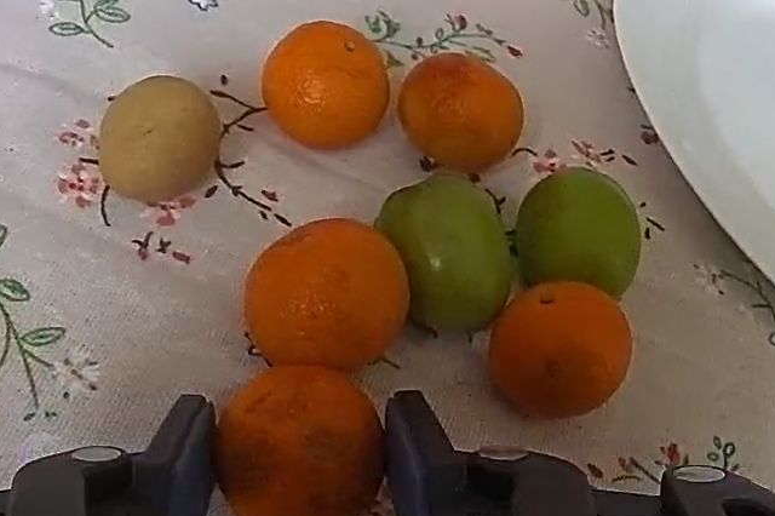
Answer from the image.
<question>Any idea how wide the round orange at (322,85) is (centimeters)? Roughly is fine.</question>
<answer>Approx. 3 cm.</answer>
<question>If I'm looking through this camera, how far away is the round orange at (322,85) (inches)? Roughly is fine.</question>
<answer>Approx. 8 in.</answer>
